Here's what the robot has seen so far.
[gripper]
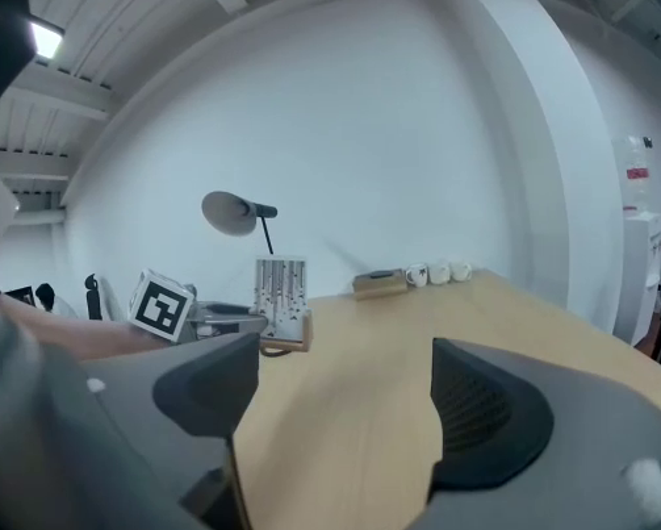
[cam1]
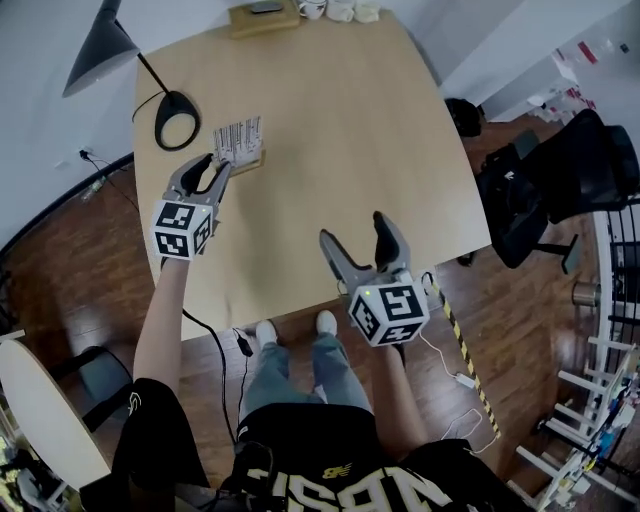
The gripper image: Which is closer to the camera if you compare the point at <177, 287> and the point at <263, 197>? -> point at <177, 287>
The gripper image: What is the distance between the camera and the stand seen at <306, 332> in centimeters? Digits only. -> 31.9
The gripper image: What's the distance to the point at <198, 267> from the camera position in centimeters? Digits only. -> 116.1
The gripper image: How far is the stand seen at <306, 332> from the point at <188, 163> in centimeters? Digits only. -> 134.4
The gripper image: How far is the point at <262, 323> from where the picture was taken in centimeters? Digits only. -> 30.7
